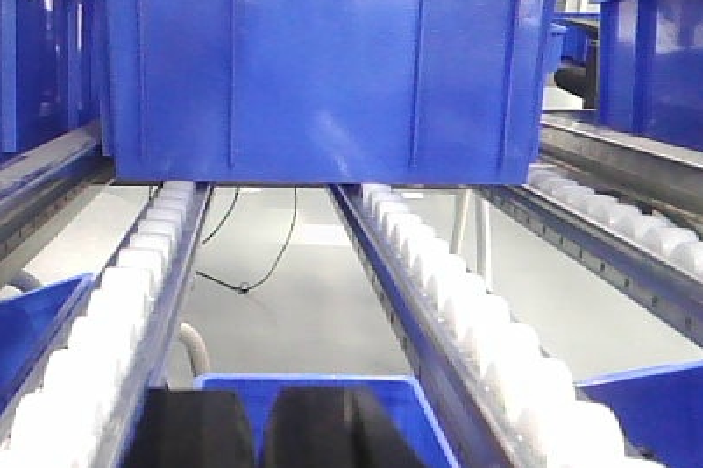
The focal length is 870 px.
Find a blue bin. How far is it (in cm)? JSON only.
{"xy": [321, 63], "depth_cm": 63.0}
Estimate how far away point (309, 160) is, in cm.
65.7
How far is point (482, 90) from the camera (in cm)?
63.6
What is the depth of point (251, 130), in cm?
65.2
